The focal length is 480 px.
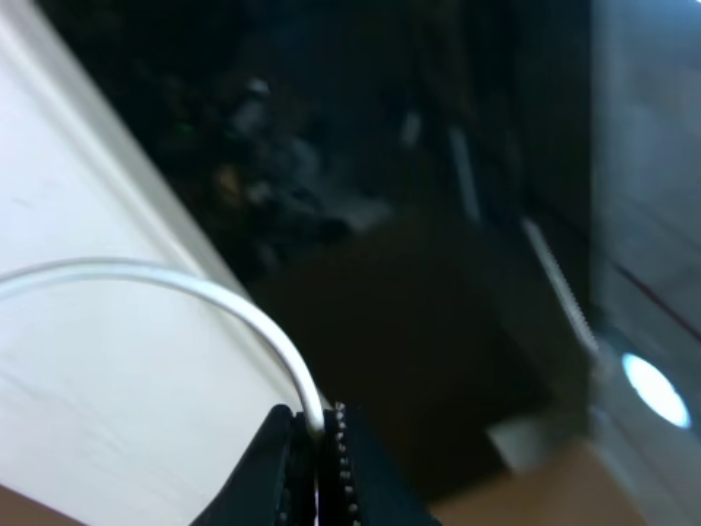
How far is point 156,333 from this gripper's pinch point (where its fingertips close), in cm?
42.7

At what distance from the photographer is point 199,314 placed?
0.476 m

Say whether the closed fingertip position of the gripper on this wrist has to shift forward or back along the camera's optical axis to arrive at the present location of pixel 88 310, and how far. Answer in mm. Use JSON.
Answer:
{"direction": "forward", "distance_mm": 338}

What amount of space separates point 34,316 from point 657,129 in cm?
158.8

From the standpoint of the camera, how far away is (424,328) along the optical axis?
0.995m

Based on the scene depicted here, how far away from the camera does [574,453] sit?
90.5 centimetres

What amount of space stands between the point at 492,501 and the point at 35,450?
76.4 cm

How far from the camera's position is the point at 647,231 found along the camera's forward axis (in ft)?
5.409

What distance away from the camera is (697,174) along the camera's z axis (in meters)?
1.376

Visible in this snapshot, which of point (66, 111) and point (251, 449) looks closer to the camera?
point (251, 449)

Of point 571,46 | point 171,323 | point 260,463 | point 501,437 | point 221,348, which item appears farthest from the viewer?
point 571,46

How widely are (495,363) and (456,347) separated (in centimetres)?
10.9

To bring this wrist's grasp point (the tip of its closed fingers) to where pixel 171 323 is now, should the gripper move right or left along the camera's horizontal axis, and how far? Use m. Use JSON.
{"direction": "left", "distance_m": 0.176}

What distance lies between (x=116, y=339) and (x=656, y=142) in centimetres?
154.6

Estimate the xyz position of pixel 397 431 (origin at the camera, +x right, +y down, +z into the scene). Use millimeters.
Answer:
(90, 325, 920)

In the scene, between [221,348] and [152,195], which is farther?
[221,348]

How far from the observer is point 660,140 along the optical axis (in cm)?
141.7

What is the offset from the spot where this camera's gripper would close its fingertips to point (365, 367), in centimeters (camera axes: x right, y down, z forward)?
(3.4, 16.1, 79.3)

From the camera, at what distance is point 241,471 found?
65 mm

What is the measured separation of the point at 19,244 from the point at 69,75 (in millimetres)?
146

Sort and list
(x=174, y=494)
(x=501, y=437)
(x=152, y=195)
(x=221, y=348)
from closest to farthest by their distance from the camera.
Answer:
1. (x=152, y=195)
2. (x=221, y=348)
3. (x=174, y=494)
4. (x=501, y=437)

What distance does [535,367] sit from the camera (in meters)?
1.061

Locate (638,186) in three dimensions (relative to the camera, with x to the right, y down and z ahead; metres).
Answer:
(0.920, -0.245, 1.575)

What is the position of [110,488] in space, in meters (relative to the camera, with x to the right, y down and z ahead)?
(-0.326, 0.306, 0.616)

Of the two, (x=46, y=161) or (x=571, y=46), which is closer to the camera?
(x=46, y=161)

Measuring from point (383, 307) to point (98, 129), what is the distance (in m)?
0.712

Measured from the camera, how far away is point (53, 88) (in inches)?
12.71
